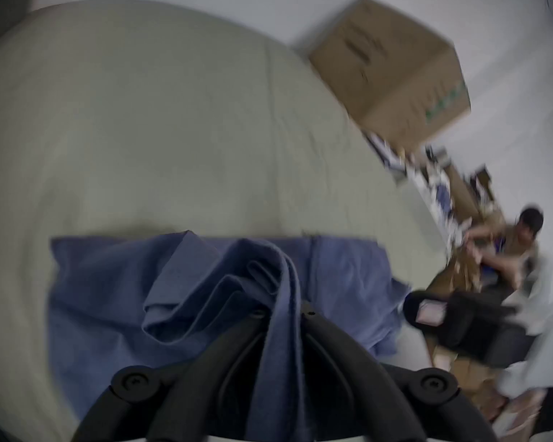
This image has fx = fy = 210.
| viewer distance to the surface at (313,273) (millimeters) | 216 |
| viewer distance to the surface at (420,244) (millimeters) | 522 |
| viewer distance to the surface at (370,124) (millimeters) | 672 |
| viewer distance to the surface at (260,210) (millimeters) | 245 |
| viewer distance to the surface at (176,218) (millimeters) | 184 |
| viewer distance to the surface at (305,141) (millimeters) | 377 |
